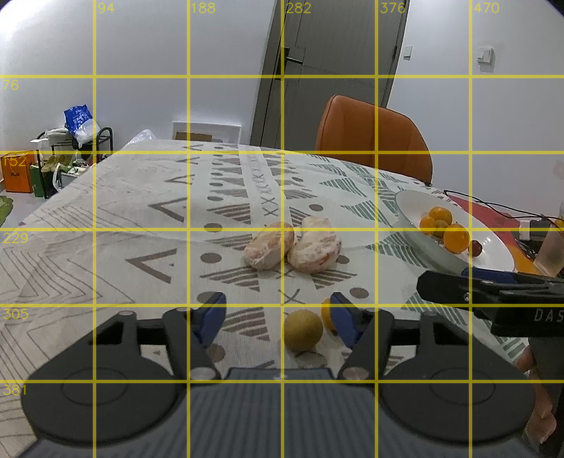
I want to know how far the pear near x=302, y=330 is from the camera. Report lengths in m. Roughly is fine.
around 0.15 m
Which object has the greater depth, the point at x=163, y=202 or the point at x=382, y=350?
the point at x=163, y=202
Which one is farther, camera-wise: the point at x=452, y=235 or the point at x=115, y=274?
the point at x=452, y=235
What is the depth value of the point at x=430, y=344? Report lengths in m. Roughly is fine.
around 0.07 m
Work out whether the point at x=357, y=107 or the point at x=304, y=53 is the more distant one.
the point at x=304, y=53
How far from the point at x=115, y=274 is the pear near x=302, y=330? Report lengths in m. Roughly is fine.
around 0.15 m
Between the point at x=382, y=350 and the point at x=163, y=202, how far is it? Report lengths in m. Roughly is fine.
around 0.27 m
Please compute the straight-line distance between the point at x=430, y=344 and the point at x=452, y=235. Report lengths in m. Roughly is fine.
around 0.30 m
